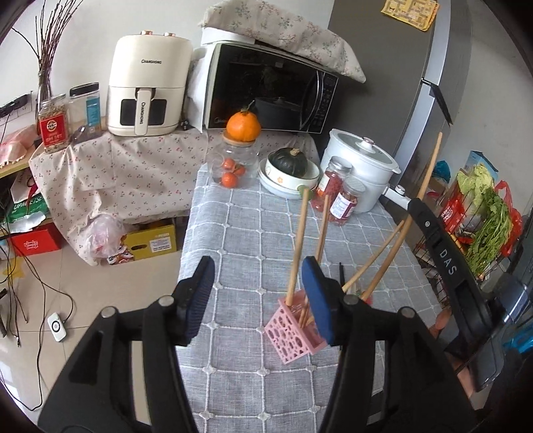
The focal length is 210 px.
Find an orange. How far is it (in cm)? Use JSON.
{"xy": [243, 127], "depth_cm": 42.9}
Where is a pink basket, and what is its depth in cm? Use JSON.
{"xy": [293, 333], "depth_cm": 20.0}
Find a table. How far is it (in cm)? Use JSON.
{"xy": [253, 233], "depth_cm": 41.7}
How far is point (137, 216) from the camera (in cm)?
51.5
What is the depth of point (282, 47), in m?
0.42
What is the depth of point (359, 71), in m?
0.53
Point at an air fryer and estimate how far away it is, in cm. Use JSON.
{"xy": [146, 87], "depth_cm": 38.6}
